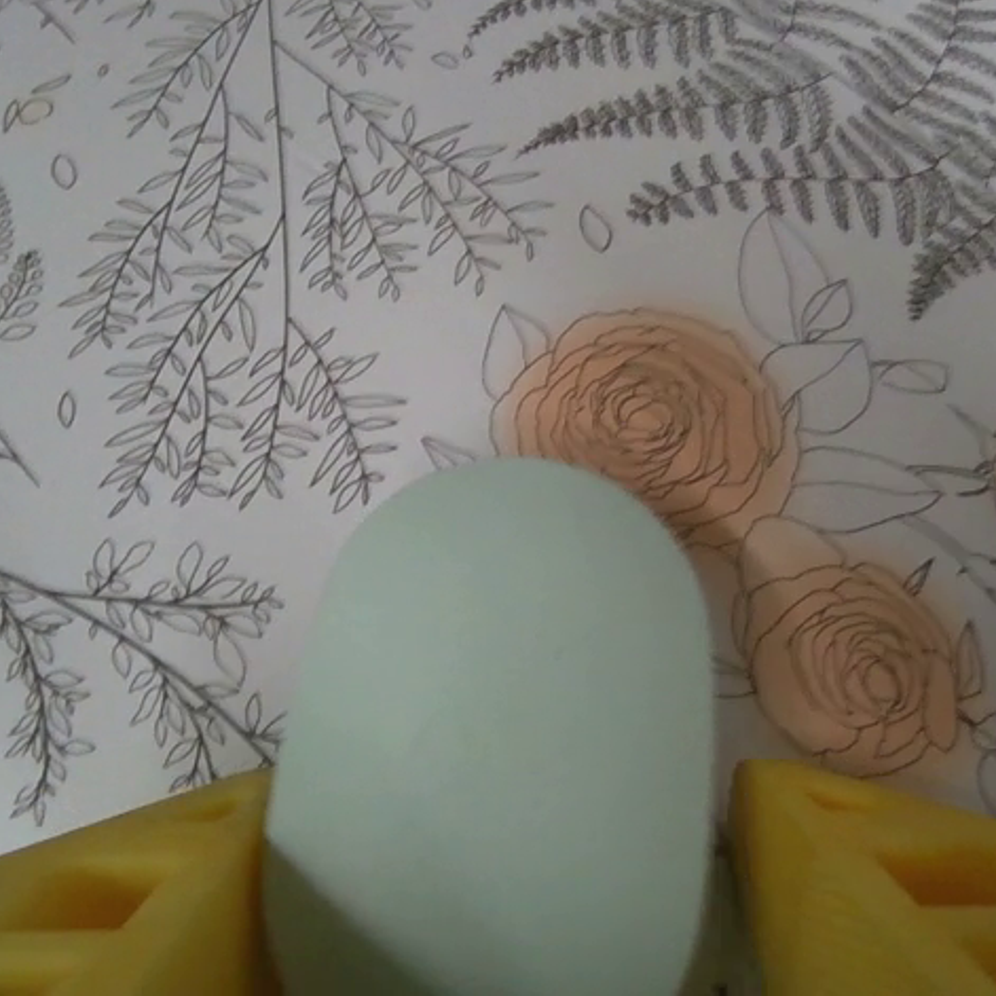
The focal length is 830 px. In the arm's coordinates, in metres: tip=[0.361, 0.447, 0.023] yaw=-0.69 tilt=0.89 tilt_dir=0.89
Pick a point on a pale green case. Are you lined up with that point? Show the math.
Pale green case: pixel (498, 658)
Where the gripper would land if it went straight down: (524, 802)
Gap right in the image ≈ -0.003 m
Gap up in the image ≈ 0.011 m
Image right, in the arm's axes = (cos(yaw), sin(yaw)) = (cos(-0.69), sin(-0.69)) = (0.771, -0.637)
Image up, in the arm's axes = (-sin(yaw), cos(yaw)) = (0.637, 0.771)
Move = gap right × image right + gap up × image up = -0.003 × (0.771, -0.637) + 0.011 × (0.637, 0.771) = (0.005, 0.010) m
New position = tip + move = (0.361, 0.447) + (0.005, 0.010) = (0.366, 0.457) m
Length of the move = √(0.005² + 0.010²) = 0.011 m
Lined up (within 0.02 m)? 0.011 < 0.02, so yes
